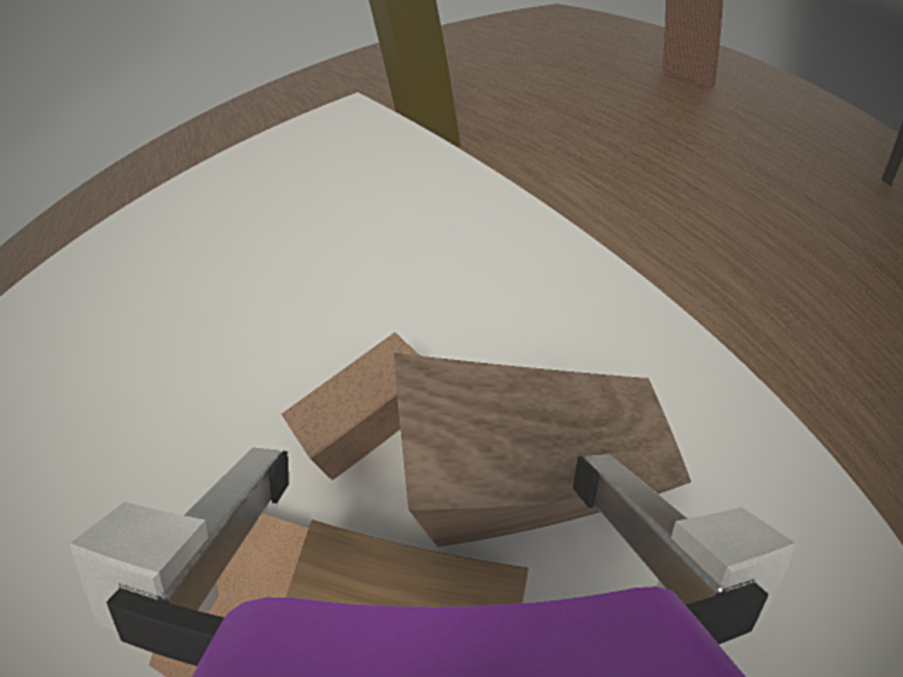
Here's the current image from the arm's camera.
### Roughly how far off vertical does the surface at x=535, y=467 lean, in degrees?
61

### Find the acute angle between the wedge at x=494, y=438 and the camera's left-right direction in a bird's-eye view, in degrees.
9

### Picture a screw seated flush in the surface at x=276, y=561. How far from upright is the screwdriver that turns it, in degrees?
0

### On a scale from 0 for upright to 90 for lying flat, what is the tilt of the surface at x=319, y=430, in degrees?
90

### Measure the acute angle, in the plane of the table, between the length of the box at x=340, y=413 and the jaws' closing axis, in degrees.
39

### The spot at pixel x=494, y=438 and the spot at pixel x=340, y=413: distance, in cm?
7.5

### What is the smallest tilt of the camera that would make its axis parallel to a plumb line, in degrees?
38

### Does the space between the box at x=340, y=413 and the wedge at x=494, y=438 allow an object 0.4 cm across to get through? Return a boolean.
true

